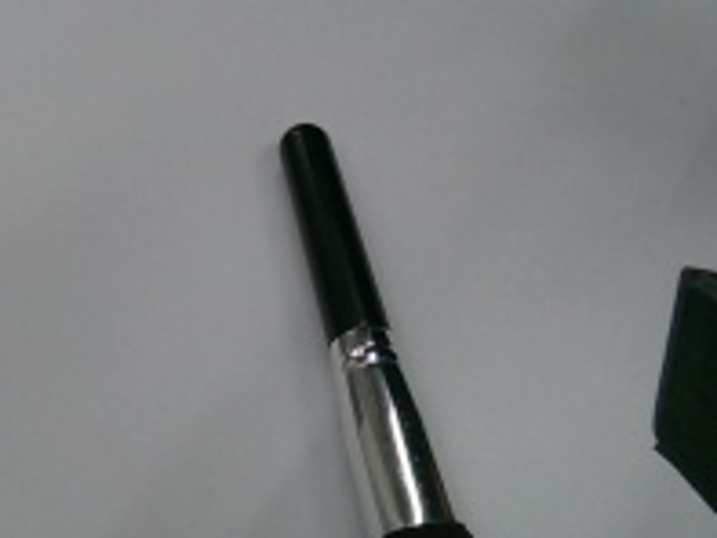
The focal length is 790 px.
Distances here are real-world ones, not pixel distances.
[INFO] Euclidean the spot at pixel column 500, row 296–the spot at pixel column 511, row 448: 2 inches
[INFO] the spot at pixel column 536, row 216–the brush at column 365, row 408 distance: 4 inches
[INFO] the spot at pixel column 500, row 296 depth (from camera): 9 inches
